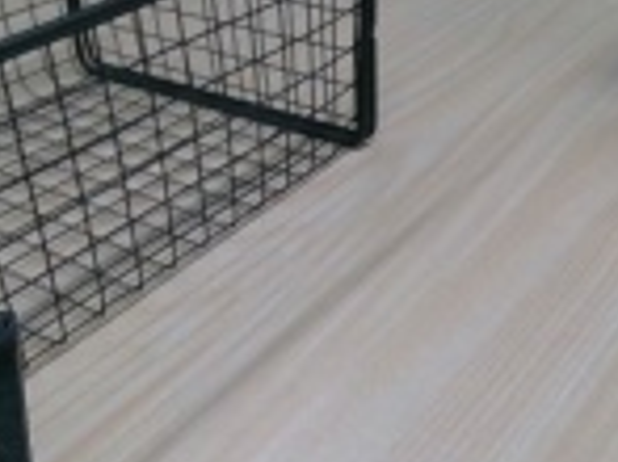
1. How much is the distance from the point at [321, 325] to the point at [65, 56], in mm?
233 millimetres.
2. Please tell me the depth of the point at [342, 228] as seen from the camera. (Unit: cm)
27.5 centimetres.
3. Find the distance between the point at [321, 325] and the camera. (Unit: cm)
23.5 centimetres.
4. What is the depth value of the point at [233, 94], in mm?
369 millimetres.
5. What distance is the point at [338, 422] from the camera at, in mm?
204 millimetres.
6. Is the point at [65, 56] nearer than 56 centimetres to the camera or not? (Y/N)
Y.
